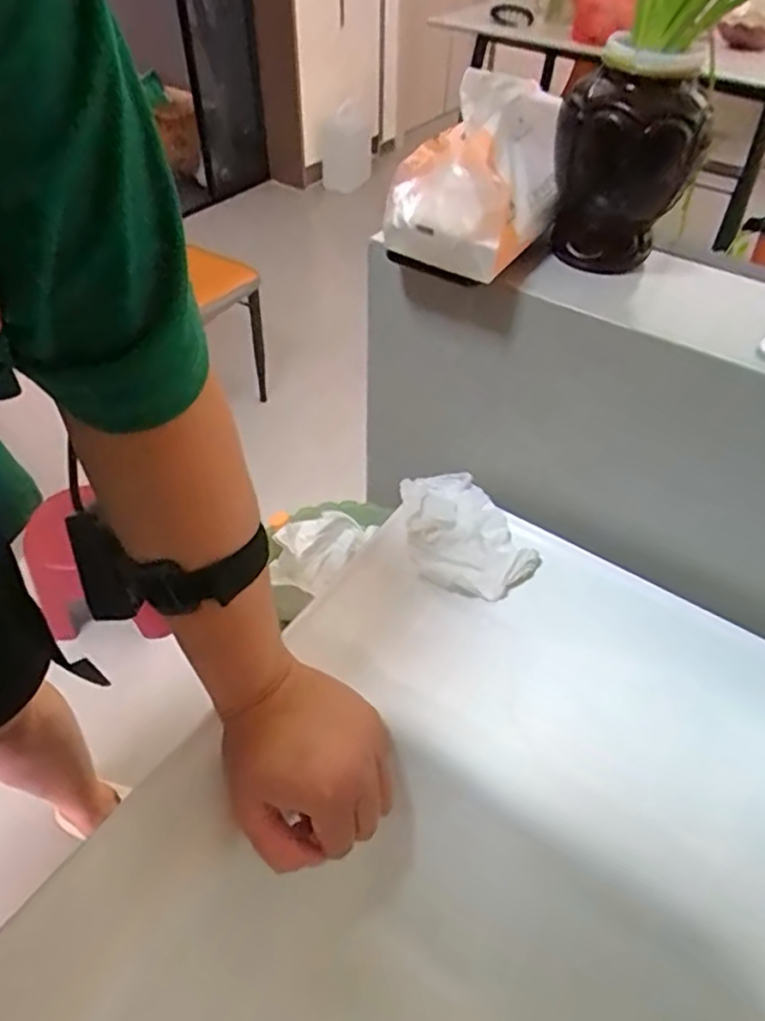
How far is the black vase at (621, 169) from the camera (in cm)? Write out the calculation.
Opposite edges: (617, 68), (617, 274)
Physical size ≈ 14.4 cm
Size in pixels = 274 - 68 = 206 px
Focal length ≈ 660 px
Distance = focal length · physical size / size in pixels = 660 · 14.4 / 206 = 46.1 cm
